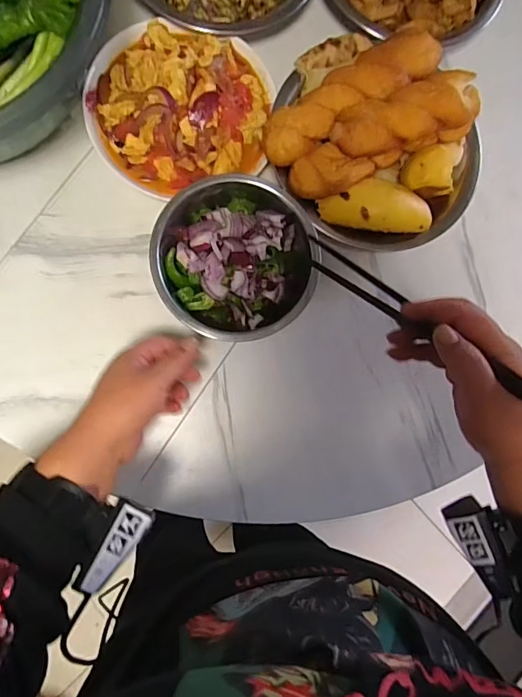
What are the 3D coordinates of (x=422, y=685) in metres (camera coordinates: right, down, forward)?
(0.075, 0.157, 0.211)

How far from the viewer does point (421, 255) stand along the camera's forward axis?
54.7 centimetres

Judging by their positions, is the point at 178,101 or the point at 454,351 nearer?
the point at 454,351

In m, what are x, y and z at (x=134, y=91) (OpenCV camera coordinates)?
(-0.132, -0.267, 0.472)

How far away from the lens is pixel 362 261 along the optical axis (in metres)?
0.536

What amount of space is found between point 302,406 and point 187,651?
284 millimetres

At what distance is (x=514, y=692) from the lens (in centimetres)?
22.0

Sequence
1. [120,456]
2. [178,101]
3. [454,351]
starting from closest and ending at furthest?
1. [454,351]
2. [120,456]
3. [178,101]

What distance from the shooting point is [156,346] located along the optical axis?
431mm

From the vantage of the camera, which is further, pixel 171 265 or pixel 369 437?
pixel 369 437

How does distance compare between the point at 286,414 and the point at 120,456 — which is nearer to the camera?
the point at 120,456

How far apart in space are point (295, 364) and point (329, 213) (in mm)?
167

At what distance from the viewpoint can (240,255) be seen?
0.469 metres

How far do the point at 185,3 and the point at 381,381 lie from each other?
474 mm

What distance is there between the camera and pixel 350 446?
0.516 metres

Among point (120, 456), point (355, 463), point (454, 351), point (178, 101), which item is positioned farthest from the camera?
point (355, 463)

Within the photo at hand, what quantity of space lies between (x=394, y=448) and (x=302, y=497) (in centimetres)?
12.0

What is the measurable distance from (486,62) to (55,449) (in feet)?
2.139

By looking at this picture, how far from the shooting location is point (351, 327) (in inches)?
20.53

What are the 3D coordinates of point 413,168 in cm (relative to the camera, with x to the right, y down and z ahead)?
(15.6, -18.5, 46.5)

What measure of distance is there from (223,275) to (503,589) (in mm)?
359

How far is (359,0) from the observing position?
526 millimetres

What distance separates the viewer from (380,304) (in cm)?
37.3
